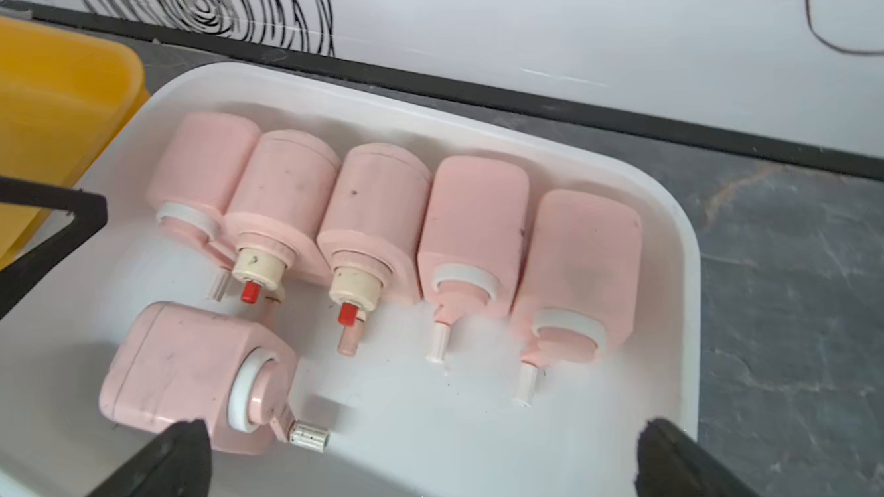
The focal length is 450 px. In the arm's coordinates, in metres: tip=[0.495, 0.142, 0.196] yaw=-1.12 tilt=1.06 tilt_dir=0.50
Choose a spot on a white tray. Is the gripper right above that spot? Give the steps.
White tray: at (458, 487)
Where the gripper would land: (451, 486)
Offset right in the picture ≈ 0.003 m
Offset up in the picture ≈ 0.000 m
Picture right, in the arm's axes = (cos(yaw), sin(yaw)) = (cos(-1.12), sin(-1.12)) = (0.436, -0.900)
Picture up, in the arm's axes = (-sin(yaw), cos(yaw)) = (0.900, 0.436)
Move = offset right · picture right + offset up · picture up = 0.003 · (0.436, -0.900) + 0.000 · (0.900, 0.436) = (0.001, -0.003) m
Target = tip + move = (0.495, 0.142) + (0.001, -0.003) = (0.496, 0.139) m
Length of the move = √(0.001² + (-0.003)²) = 0.003 m
Lined up (within 0.02 m)? 0.003 < 0.02, so yes
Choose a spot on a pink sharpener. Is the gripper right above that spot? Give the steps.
Pink sharpener: at (577, 291)
Where the gripper would land: (451, 486)
Offset right in the picture ≈ 0.064 m
Offset up in the picture ≈ 0.071 m
Picture right, in the arm's axes = (cos(yaw), sin(yaw)) = (cos(-1.12), sin(-1.12)) = (0.436, -0.900)
Picture up, in the arm's axes = (-sin(yaw), cos(yaw)) = (0.900, 0.436)
Move = offset right · picture right + offset up · picture up = 0.064 · (0.436, -0.900) + 0.071 · (0.900, 0.436) = (0.092, -0.027) m
Target = tip + move = (0.495, 0.142) + (0.092, -0.027) = (0.587, 0.115) m
Length of the move = √(0.092² + (-0.027)²) = 0.096 m
Lined up (within 0.02 m)? 0.096 ≥ 0.02, so no
